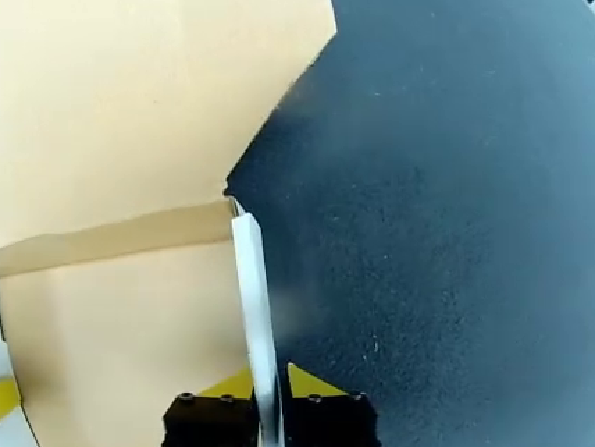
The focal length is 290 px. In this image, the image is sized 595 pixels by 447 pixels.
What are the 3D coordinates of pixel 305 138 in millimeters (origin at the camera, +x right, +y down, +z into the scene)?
(4, -37, 124)

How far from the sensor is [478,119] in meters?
0.122

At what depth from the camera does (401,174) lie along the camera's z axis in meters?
0.119

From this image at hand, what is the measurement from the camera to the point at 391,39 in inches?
5.12

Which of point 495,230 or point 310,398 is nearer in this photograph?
point 310,398

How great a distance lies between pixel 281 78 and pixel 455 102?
3.38 inches

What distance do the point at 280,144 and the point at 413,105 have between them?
66 millimetres

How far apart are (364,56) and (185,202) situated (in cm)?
11.3

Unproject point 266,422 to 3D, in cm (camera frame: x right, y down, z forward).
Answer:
(-0.9, 6.3, 7.7)

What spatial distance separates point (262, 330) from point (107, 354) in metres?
0.097

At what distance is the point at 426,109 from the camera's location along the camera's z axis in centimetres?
12.3

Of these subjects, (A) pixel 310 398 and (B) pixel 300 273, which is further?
(B) pixel 300 273

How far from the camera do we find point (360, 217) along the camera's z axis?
118mm

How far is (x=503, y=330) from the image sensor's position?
0.108 metres

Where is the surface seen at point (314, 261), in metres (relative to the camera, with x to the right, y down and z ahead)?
(0.007, 0.015, 0.116)

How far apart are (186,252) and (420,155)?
11.1 centimetres

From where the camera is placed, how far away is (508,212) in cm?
11.5

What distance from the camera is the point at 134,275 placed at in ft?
0.392

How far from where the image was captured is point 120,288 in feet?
0.391
